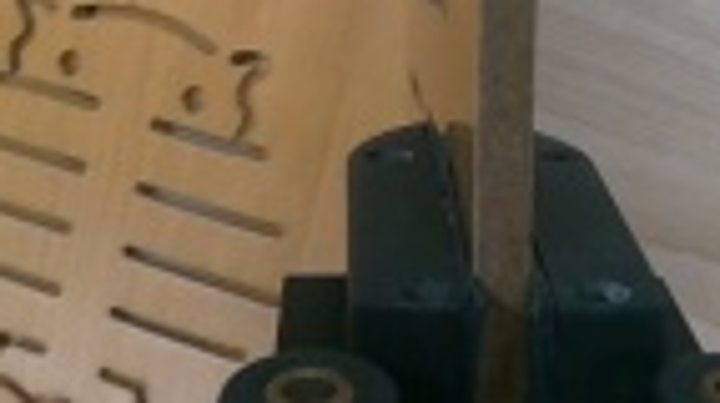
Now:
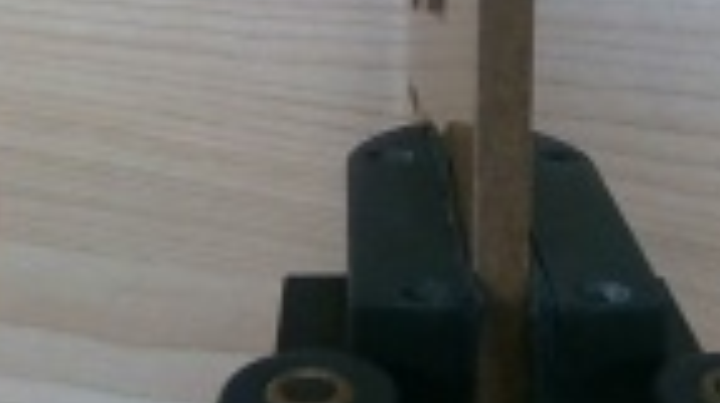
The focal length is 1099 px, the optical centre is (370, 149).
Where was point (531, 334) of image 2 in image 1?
on the gripper
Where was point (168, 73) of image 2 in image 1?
out of view
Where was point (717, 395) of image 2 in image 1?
on the gripper
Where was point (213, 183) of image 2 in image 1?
out of view
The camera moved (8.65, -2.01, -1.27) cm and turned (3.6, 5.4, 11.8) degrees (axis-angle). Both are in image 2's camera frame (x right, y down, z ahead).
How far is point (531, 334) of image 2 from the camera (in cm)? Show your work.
Match in image 1: it moves with the camera, so can't triangulate
Estimated depth ≈ 7.8 cm
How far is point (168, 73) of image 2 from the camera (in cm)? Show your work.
Match in image 1: out of view, so can't triangulate
Estimated depth ≈ 23.7 cm
